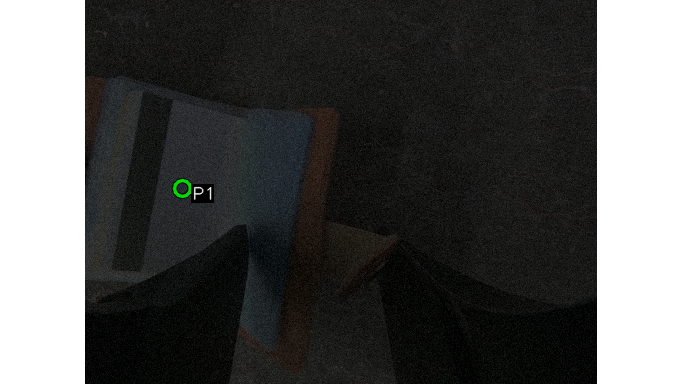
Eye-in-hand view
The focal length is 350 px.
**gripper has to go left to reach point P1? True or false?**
true

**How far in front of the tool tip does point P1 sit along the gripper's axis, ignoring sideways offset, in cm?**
2.6 centimetres

